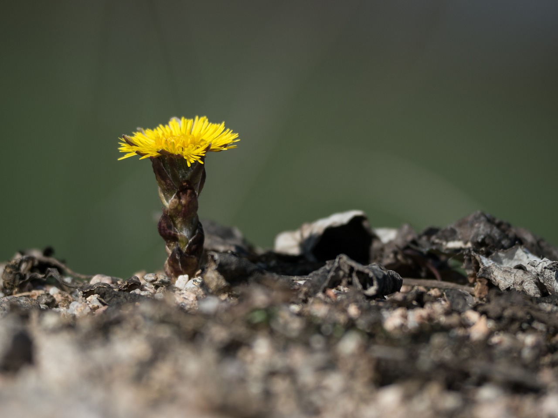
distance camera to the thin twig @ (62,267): 0.202 metres
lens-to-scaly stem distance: 0.175 metres
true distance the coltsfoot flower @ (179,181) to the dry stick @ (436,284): 0.065 metres
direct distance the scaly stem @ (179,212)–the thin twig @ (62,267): 0.046 metres
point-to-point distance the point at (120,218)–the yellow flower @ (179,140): 0.105 metres
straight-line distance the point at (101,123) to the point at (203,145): 0.107 metres
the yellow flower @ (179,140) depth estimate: 0.167 metres
